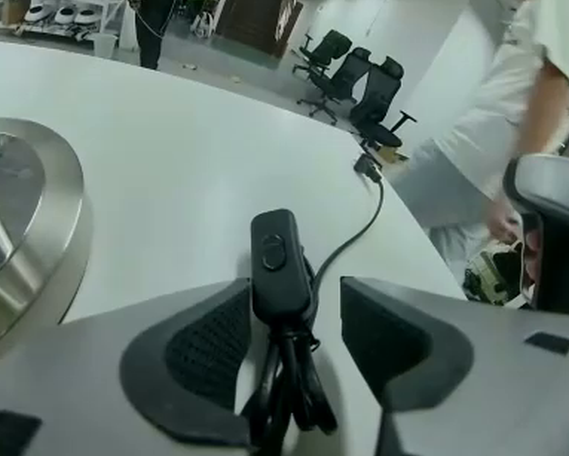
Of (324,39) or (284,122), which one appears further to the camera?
(324,39)

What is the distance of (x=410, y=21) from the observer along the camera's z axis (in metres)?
2.07

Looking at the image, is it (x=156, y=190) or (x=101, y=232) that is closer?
(x=101, y=232)

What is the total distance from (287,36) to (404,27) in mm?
2500

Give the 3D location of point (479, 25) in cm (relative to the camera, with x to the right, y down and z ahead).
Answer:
(261.5, -246.9, 154.6)

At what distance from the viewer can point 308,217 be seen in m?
0.20

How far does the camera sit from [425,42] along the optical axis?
77.93 inches

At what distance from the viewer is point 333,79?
2.61 meters

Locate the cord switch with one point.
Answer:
(277, 260)

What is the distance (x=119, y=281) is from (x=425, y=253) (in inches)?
10.95

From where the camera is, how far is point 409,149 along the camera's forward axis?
3.04 metres

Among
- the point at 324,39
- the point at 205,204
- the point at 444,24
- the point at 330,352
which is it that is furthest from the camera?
the point at 324,39

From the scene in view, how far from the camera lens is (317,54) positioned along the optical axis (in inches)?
122.12

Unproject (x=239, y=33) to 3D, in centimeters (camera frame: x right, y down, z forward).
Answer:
(-101.2, -406.3, 355.1)

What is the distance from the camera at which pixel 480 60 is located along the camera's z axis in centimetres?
193.5

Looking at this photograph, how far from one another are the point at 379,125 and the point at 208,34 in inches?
125.40

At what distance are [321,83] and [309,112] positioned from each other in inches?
16.85

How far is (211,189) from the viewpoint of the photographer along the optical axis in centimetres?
17.2
